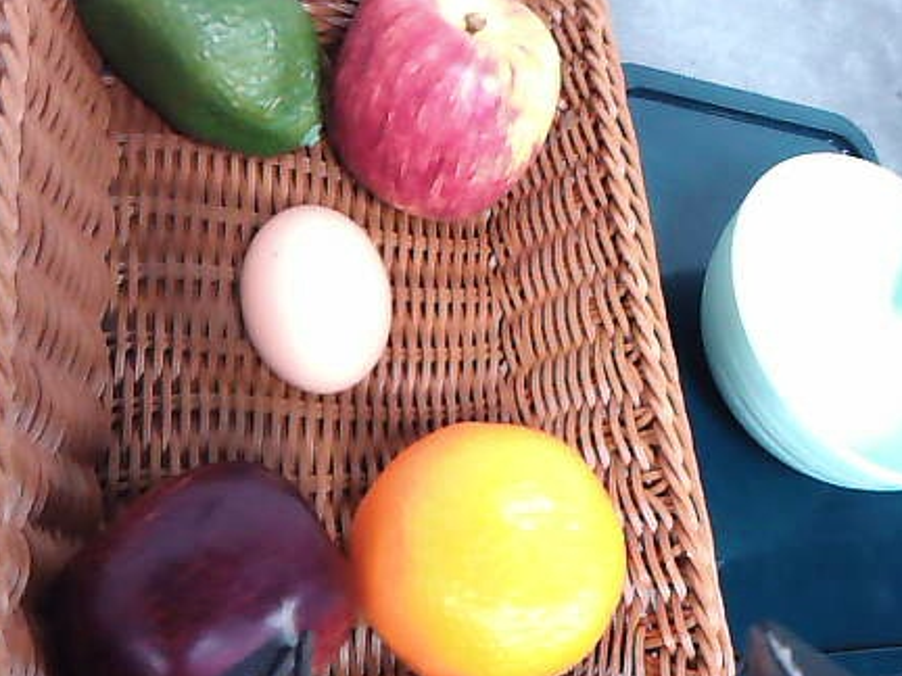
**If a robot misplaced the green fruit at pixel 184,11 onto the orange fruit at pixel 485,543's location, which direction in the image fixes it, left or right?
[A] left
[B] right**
A

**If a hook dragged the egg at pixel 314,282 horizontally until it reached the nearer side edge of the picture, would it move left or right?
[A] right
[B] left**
B

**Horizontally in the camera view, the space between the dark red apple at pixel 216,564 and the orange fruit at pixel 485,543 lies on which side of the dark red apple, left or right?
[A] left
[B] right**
B

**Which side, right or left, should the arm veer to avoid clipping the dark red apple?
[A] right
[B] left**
A

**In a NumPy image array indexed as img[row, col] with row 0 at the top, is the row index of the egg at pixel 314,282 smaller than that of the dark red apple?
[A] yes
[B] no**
A

